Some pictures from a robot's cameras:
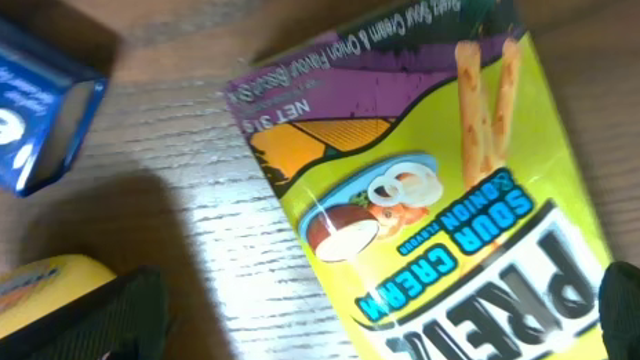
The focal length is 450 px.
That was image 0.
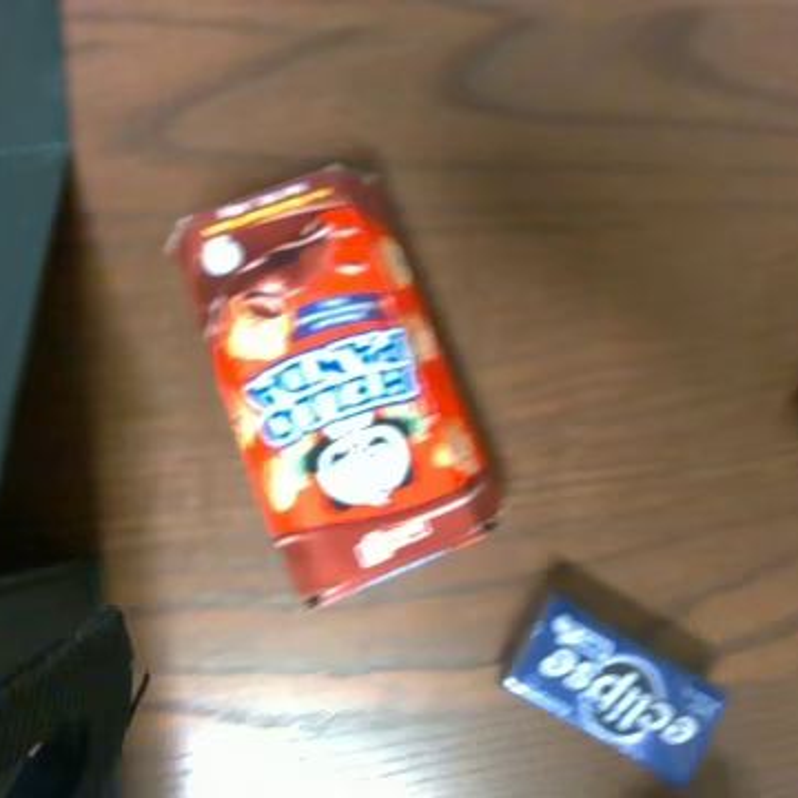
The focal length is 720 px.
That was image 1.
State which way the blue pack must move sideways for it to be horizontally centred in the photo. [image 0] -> Right
